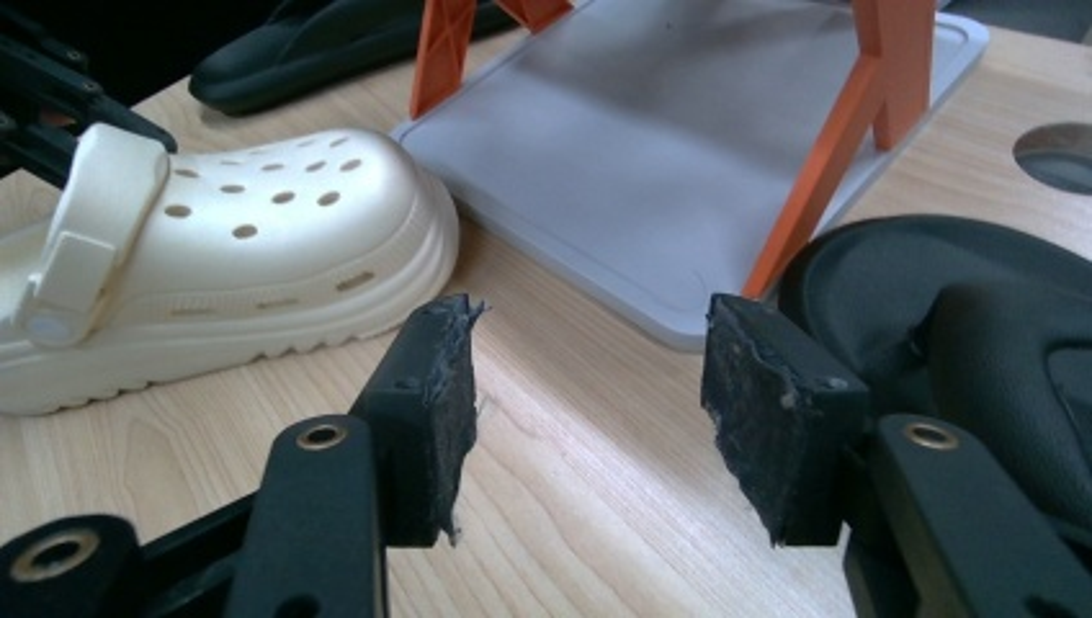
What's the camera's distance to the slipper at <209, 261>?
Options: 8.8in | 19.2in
8.8in

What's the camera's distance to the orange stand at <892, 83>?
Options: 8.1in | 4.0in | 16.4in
8.1in

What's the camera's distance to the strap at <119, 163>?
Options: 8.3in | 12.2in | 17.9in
8.3in

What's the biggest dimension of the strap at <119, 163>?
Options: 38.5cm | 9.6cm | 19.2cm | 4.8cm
9.6cm

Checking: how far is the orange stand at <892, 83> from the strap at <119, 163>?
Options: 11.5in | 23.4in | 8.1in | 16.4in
11.5in

